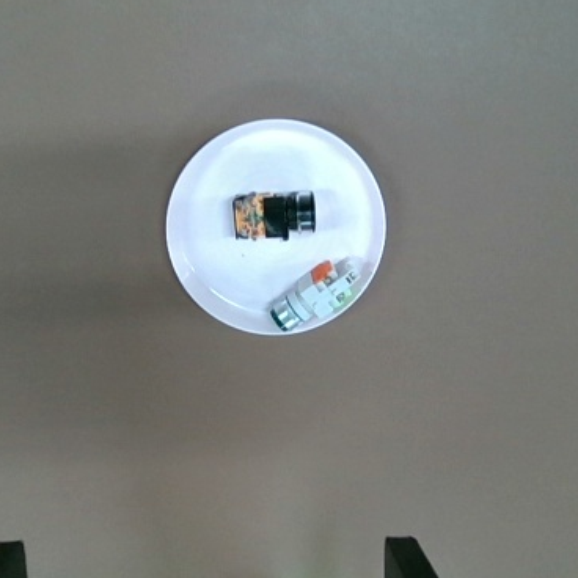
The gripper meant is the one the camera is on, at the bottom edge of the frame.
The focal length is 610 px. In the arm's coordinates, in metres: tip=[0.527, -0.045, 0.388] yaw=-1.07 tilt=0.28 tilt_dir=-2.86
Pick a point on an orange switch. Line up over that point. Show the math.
Orange switch: at (272, 214)
Spot straight below the gripper: (253, 234)
Error right in the image ≈ 0.015 m
Error up in the image ≈ 0.017 m
Image right, in the arm's axes = (cos(yaw), sin(yaw)) = (cos(-1.07), sin(-1.07)) = (0.480, -0.877)
Image up, in the arm's axes = (-sin(yaw), cos(yaw)) = (0.877, 0.480)
Move = error right · image right + error up · image up = 0.015 · (0.480, -0.877) + 0.017 · (0.877, 0.480) = (0.022, -0.005) m
Target = tip + move = (0.527, -0.045) + (0.022, -0.005) = (0.549, -0.050) m
Length of the move = √(0.022² + (-0.005)²) = 0.023 m
Already lined up (within 0.02 m)? 0.023 ≥ 0.02, so no
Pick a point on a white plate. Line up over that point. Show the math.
White plate: at (208, 272)
Spot straight below the gripper: (253, 234)
Error right in the image ≈ -0.042 m
Error up in the image ≈ -0.040 m
Image right, in the arm's axes = (cos(yaw), sin(yaw)) = (cos(-1.07), sin(-1.07)) = (0.480, -0.877)
Image up, in the arm's axes = (-sin(yaw), cos(yaw)) = (0.877, 0.480)
Move = error right · image right + error up · image up = -0.042 · (0.480, -0.877) + (-0.040) · (0.877, 0.480) = (-0.055, 0.018) m
Target = tip + move = (0.527, -0.045) + (-0.055, 0.018) = (0.472, -0.027) m
Length of the move = √((-0.055)² + 0.018²) = 0.058 m
Already lined up (within 0.02 m)? 0.058 ≥ 0.02, so no
